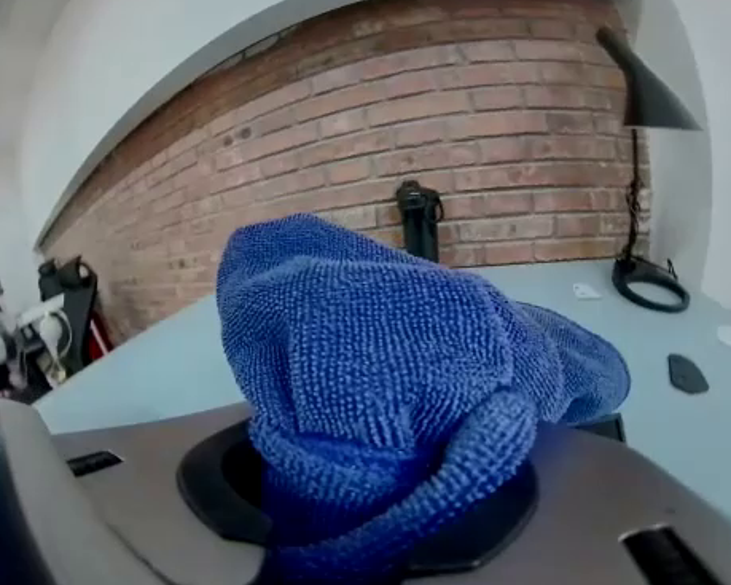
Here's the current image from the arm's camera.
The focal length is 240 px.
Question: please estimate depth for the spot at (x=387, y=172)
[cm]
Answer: 51.0 cm

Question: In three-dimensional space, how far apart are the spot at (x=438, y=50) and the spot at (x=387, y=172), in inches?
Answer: 12.2 in

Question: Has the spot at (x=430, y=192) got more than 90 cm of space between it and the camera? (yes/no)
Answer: no

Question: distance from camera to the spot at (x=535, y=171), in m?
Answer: 0.425 m

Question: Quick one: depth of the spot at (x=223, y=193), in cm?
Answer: 63.7 cm

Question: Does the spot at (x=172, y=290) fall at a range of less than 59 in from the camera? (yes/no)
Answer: yes

